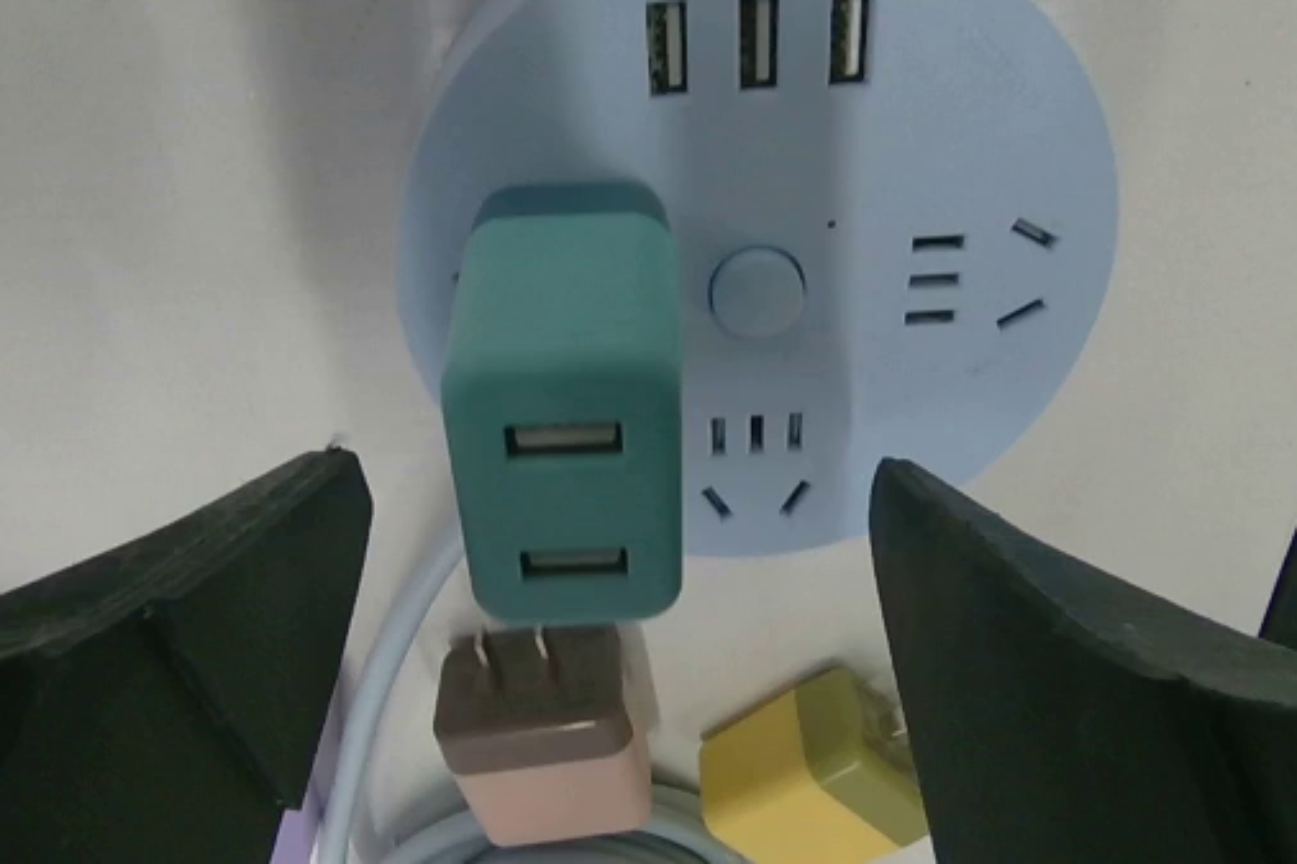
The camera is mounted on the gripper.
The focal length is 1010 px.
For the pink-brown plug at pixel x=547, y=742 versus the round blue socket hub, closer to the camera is the round blue socket hub.
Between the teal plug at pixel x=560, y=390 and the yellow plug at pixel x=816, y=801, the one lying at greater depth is the yellow plug.
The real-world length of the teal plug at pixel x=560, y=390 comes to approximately 6 centimeters.
